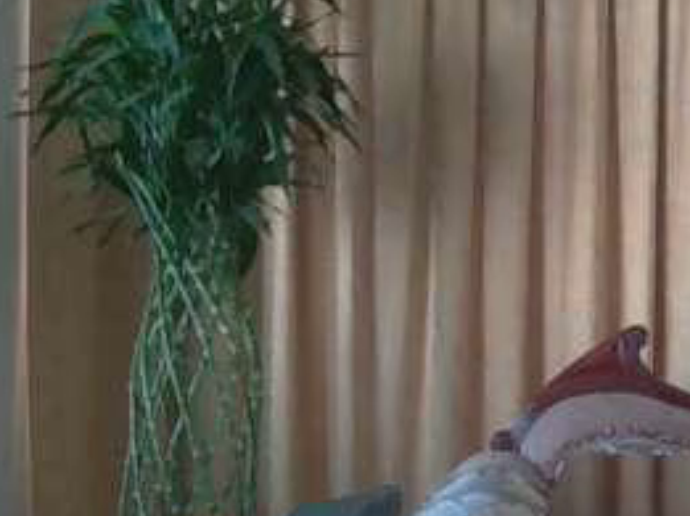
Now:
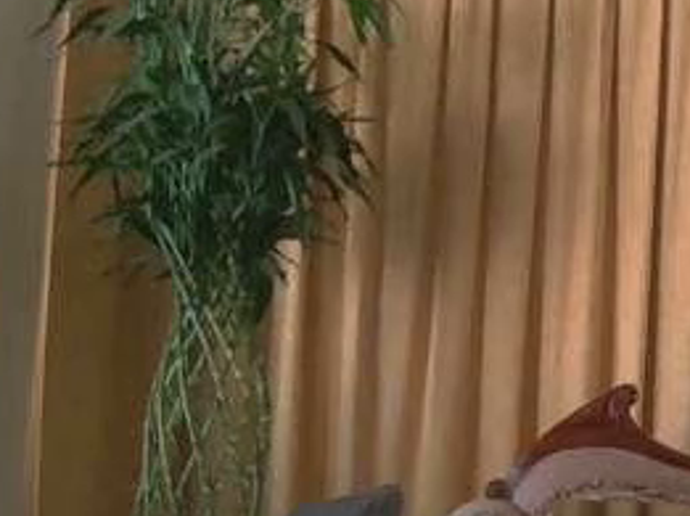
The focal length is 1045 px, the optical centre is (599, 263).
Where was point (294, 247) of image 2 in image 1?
[278, 194]
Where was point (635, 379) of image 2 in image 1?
[645, 320]
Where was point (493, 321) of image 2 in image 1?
[493, 265]
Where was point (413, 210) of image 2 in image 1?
[404, 151]
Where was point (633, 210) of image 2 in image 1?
[635, 142]
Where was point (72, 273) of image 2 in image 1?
[50, 231]
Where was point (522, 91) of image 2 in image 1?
[513, 20]
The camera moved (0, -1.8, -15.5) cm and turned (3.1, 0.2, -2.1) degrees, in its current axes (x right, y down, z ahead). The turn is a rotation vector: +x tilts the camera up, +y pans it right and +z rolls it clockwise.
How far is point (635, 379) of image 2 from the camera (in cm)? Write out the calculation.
Match in image 1: (645, 320)
Lens distortion: small
With the camera's turn undone = (645, 320) rotated by (-3.1, -0.2, 2.1) degrees = (638, 378)
Disparity in x = 638 - 635 = 3 px, too small to triangulate
Estimated depth ~ 317.6 cm
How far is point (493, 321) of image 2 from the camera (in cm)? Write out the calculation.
Match in image 1: (493, 265)
Lens distortion: small
With the camera's turn undone = (493, 265) rotated by (-3.1, -0.2, 2.1) degrees = (488, 318)
Disparity in x = 488 - 493 = -5 px, too small to triangulate
Estimated depth ~ 325.1 cm
